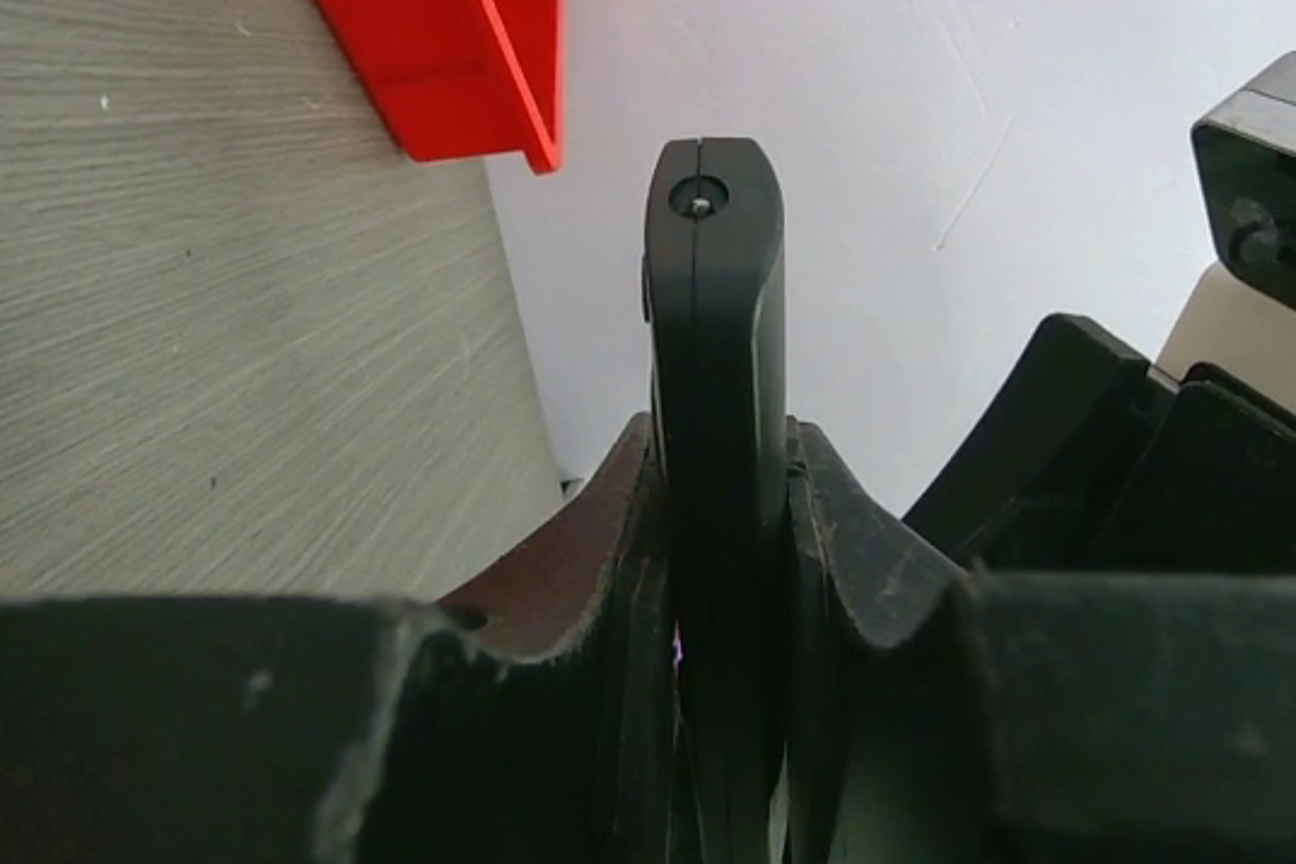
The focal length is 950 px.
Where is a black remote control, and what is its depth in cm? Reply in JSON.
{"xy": [717, 298], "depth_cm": 8.7}
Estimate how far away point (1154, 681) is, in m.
0.03
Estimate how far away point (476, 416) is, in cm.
53.4
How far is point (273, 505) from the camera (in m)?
0.32
